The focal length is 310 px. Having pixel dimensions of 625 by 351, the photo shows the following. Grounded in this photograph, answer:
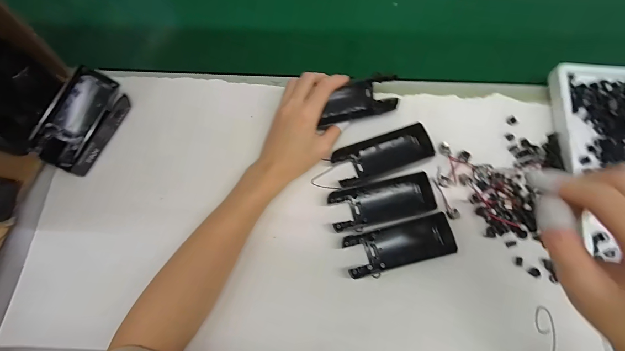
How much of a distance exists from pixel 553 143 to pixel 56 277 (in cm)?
57.7

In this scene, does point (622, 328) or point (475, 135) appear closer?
point (622, 328)

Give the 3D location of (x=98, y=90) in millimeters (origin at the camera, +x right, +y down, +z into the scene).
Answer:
(-256, -101, 368)

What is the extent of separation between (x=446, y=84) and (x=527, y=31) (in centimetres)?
13.8

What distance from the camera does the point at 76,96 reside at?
0.355m

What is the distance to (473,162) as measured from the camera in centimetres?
35.1

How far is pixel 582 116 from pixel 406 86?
20.1 cm

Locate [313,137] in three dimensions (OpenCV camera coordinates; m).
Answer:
(0.001, -0.041, 0.327)

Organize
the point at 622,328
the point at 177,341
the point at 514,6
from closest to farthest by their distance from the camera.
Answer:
1. the point at 622,328
2. the point at 177,341
3. the point at 514,6

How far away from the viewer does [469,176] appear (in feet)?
1.142

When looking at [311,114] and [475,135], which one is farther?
[475,135]

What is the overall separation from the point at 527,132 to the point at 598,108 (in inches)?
3.16

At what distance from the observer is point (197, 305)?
0.965 feet

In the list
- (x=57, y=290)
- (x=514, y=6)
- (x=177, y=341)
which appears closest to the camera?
(x=177, y=341)

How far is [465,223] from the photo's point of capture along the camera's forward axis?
0.337 metres

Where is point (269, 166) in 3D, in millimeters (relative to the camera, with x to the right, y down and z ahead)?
(-45, -9, 322)

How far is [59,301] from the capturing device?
330mm

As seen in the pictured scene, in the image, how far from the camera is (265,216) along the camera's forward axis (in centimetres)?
34.5

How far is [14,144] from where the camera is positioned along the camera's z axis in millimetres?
336

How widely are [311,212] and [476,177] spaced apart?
0.189 meters

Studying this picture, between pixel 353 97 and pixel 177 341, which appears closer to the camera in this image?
pixel 177 341

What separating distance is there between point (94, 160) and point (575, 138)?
21.76 inches

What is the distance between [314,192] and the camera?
35.2 cm
